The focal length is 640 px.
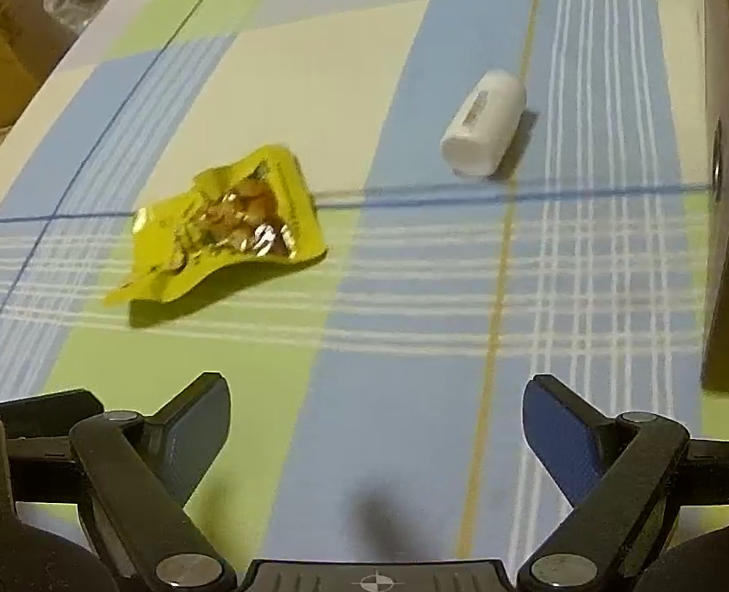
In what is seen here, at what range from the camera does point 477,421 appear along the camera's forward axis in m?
0.220

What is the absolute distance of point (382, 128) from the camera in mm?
325

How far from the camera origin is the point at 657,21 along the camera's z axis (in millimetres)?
304

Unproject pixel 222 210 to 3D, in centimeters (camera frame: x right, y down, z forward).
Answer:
(-6.9, -4.1, 30.4)

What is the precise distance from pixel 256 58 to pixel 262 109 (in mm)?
62

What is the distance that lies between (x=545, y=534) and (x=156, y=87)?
39.2cm

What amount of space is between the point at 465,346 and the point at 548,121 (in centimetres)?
12.4

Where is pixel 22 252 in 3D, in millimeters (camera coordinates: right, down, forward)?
(-222, -24, 373)

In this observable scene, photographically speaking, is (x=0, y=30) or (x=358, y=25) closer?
(x=358, y=25)

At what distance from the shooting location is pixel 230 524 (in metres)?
0.226

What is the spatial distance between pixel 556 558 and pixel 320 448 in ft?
0.581

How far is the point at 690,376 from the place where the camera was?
0.200 m

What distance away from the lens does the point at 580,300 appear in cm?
23.3

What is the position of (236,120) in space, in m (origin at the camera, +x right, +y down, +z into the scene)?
(-0.078, -0.106, 0.373)

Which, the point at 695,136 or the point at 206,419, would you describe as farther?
the point at 695,136

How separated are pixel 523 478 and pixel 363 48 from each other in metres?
0.278

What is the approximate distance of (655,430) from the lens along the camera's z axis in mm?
88

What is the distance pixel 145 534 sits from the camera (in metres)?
0.066

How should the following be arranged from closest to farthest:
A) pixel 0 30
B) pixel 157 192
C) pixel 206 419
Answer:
pixel 206 419 → pixel 157 192 → pixel 0 30

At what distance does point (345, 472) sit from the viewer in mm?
225

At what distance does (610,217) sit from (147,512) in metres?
0.226

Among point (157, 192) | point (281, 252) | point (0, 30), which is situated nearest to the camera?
point (281, 252)

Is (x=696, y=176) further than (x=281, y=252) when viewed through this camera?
No
